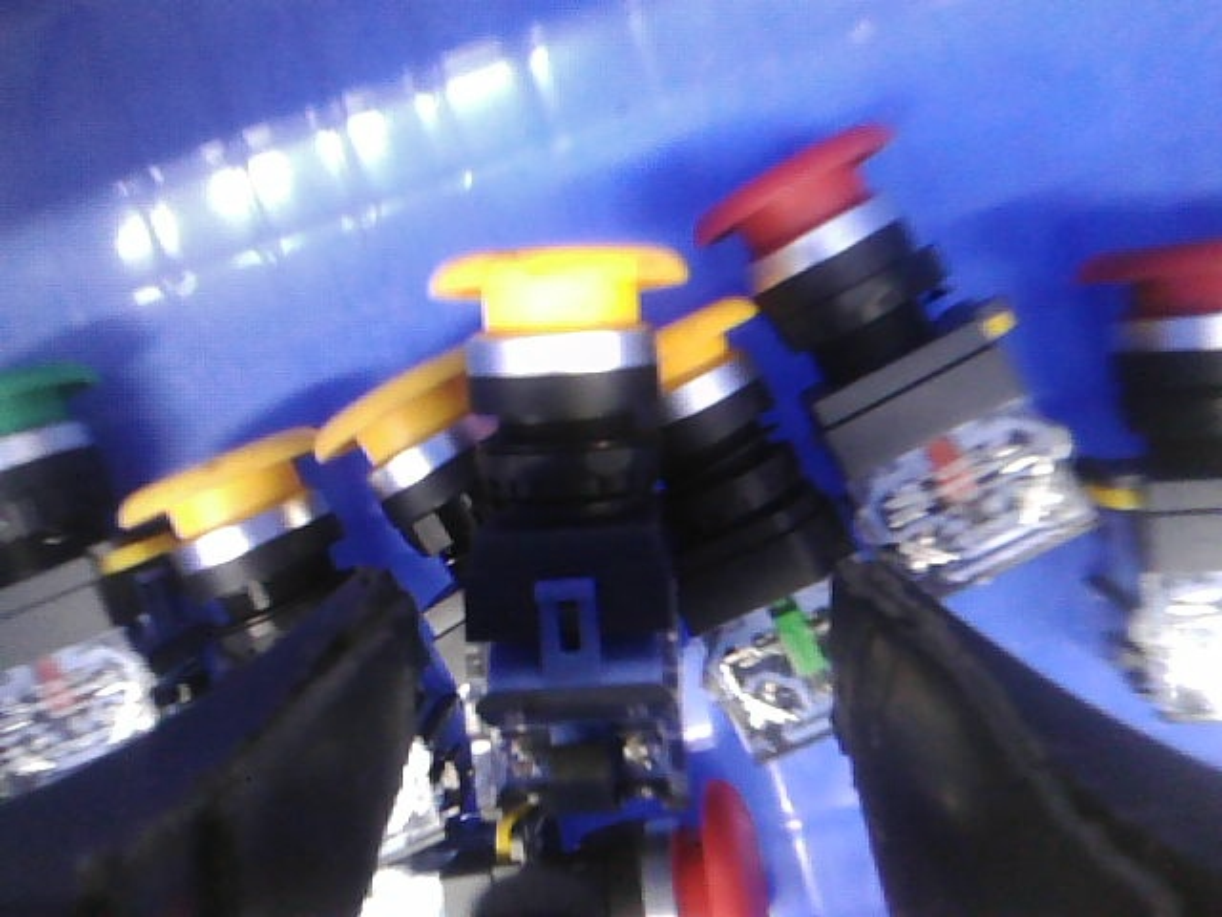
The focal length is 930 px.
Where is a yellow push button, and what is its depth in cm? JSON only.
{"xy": [409, 409], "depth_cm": 16.5}
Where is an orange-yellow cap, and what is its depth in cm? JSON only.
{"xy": [566, 287], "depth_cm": 13.1}
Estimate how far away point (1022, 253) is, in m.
0.18
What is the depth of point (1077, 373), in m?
0.18
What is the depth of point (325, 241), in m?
0.20
